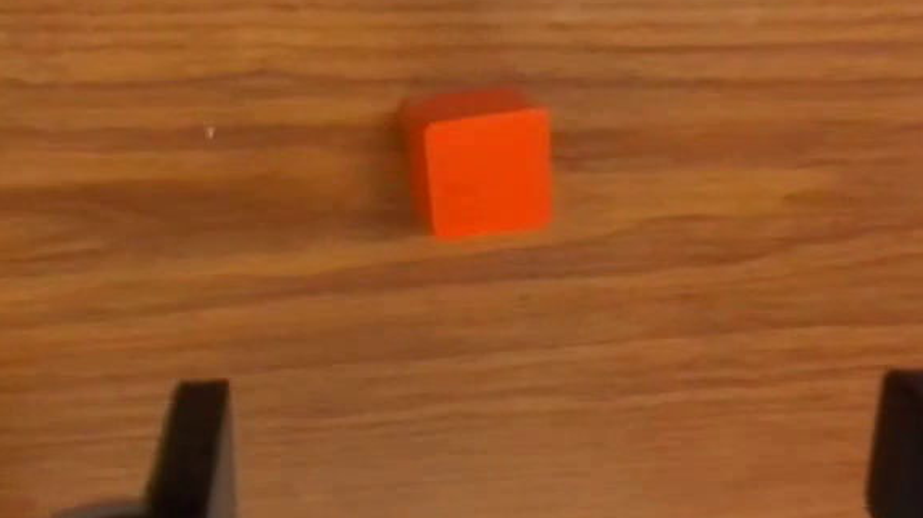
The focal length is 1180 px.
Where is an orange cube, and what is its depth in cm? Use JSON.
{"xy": [476, 131], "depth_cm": 27.5}
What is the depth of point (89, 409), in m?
0.319
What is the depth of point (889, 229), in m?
0.327
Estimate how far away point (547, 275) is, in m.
0.321
